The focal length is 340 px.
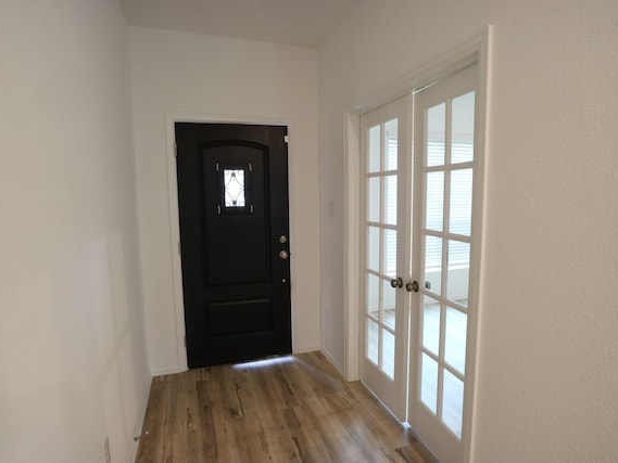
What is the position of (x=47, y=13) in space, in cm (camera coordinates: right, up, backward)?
(-82, 69, -110)

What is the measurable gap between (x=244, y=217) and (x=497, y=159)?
6.92ft

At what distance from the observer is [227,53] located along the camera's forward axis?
111 inches

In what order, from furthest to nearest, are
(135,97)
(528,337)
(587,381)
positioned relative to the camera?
(135,97) → (528,337) → (587,381)

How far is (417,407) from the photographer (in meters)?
2.02

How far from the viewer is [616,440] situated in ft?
3.08

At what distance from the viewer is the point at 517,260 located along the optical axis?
4.04 ft

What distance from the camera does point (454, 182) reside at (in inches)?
64.6

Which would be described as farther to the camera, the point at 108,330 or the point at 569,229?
the point at 108,330

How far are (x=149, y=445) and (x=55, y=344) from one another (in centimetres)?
139

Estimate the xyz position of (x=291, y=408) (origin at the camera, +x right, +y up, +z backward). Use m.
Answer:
(-0.12, -1.23, -2.39)

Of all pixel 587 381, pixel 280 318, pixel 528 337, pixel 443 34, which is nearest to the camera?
pixel 587 381

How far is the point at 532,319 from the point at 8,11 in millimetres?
1776

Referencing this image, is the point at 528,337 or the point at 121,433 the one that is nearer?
the point at 528,337

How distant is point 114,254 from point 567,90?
209 cm

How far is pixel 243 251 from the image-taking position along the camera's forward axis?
3005mm

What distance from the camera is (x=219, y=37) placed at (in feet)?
9.10

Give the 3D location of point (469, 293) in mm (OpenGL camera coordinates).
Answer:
(693, -267, -1467)

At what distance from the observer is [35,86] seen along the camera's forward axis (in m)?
1.00

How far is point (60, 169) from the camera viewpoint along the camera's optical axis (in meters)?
1.16

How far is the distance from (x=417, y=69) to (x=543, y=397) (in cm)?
151

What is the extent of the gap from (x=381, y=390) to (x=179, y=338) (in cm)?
169
